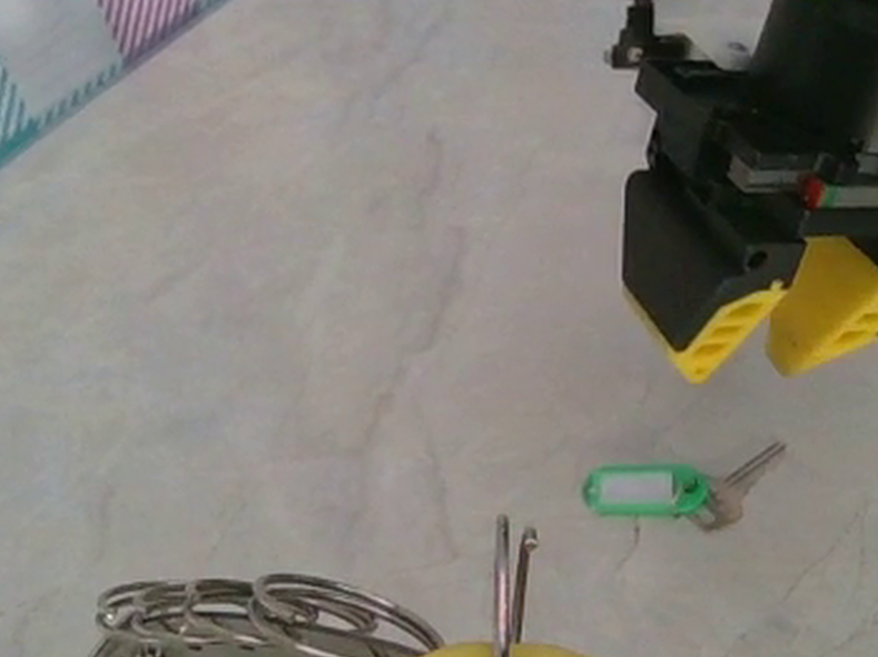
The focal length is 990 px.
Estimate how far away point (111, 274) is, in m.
0.529
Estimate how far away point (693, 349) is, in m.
0.295
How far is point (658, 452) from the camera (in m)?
0.405
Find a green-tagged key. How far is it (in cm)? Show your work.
Position in the image: (663, 487)
Endpoints: (583, 490), (708, 490)
Span in pixels = 708 - 583 = 125 px
Actual span ≈ 4.9 cm
Distance from the camera = focal length × actual span / span in pixels = 990 × 4.9 / 125 = 38.8 cm
